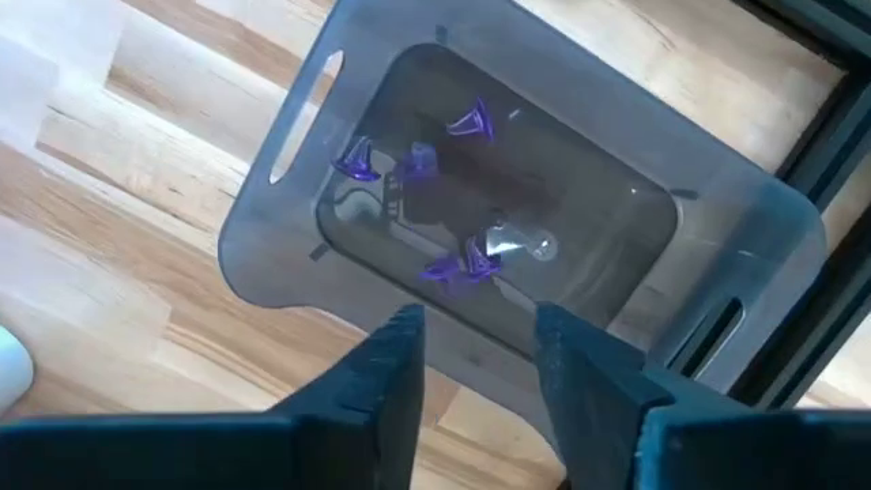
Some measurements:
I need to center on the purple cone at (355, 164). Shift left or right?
Left, that's it.
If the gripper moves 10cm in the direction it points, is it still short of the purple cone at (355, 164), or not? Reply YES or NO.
YES.
